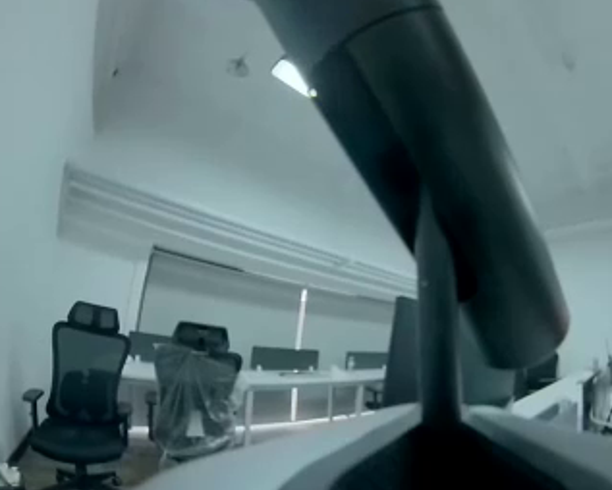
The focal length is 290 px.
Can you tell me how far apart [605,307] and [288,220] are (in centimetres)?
458.7

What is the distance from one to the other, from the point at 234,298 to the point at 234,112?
2.04m

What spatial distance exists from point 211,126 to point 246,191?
0.84 metres

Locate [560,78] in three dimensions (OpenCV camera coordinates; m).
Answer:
(2.179, -1.710, 1.832)

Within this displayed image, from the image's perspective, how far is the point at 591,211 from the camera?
3199 mm

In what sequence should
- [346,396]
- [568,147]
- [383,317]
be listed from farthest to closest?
[383,317], [346,396], [568,147]

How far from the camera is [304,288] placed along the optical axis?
3.88 metres

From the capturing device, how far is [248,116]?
134.68 inches

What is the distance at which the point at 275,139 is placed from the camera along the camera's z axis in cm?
372.0

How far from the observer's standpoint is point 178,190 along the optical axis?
3.15 meters

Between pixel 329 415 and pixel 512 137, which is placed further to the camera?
pixel 329 415

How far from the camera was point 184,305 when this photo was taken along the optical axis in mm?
3139

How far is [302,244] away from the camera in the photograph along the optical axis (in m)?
3.12

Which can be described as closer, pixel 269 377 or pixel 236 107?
pixel 269 377

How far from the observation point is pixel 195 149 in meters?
3.33

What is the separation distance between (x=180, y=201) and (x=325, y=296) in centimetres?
220.1

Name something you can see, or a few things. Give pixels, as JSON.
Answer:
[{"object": "stem", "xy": [435, 361]}]

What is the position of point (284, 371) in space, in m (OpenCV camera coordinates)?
(-0.286, 1.327, 3.092)
